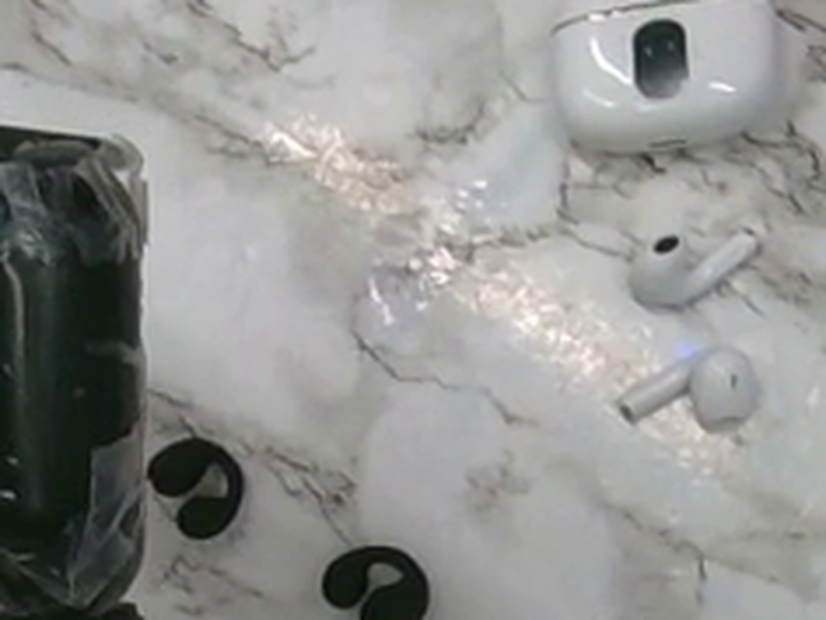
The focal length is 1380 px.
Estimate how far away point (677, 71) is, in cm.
32.2
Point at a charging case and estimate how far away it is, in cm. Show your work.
Location: (673, 50)
Opposite edges: (554, 73), (785, 34)
Size in the image = √((785 - 554)² + (73 - 34)²) = 234 px
True size ≈ 5.4 cm
Distance from the camera = focal length · true size / size in the image = 1380 · 5.4 / 234 = 31.8 cm
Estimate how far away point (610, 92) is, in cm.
32.7
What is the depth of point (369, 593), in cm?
34.9
